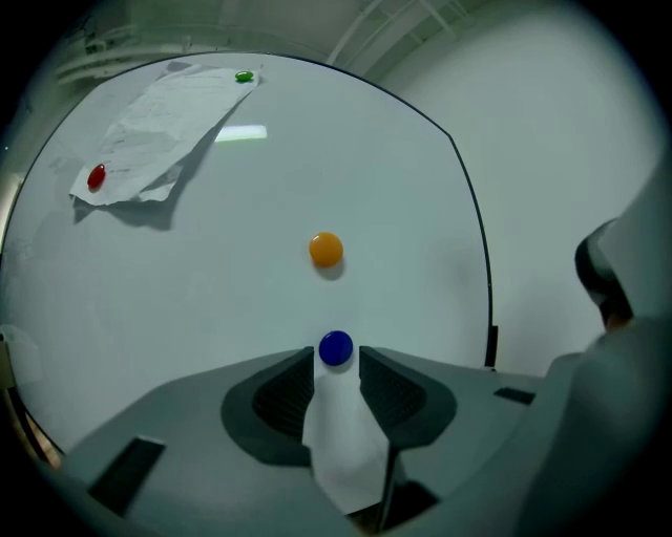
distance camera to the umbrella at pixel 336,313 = Not in the image
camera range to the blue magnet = 5in
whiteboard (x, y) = 398,178
